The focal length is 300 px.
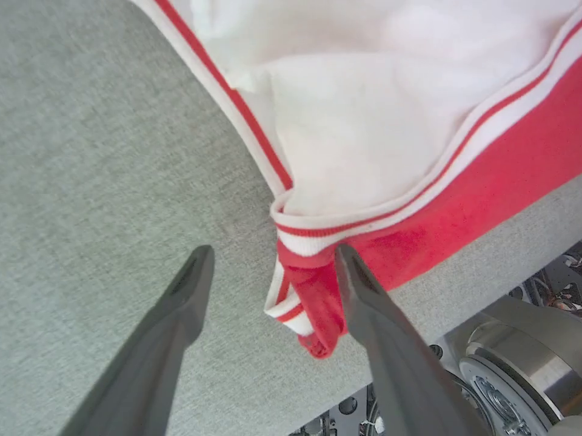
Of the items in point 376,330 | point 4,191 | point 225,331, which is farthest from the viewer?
point 225,331

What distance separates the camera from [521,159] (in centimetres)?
14.1

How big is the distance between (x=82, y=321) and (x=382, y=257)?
0.403 feet

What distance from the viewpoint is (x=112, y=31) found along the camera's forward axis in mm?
92

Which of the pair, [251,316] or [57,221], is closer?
[57,221]

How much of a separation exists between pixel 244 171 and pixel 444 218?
0.094m

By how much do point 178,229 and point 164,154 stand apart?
28mm

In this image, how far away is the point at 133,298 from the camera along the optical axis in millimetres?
112

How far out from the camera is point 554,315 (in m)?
0.341

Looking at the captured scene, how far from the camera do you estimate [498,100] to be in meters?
0.121

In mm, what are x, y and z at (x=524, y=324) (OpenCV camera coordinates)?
(273, 125, 347)

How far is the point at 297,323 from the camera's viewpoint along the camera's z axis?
12.4cm

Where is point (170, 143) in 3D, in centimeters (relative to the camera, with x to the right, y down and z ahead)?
(-4.2, -2.6, 10.2)

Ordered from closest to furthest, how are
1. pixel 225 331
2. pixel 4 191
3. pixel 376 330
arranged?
pixel 376 330 < pixel 4 191 < pixel 225 331

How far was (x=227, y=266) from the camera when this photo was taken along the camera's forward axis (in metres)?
0.118

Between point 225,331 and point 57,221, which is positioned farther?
point 225,331

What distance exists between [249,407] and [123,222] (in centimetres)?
10.4

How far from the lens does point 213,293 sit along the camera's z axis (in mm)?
120

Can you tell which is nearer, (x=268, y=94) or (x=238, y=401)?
(x=268, y=94)

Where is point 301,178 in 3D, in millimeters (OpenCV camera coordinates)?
(4, -15, 115)

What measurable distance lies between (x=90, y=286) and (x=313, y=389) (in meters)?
0.112

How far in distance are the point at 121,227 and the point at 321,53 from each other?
0.315ft

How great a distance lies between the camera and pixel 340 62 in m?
0.107
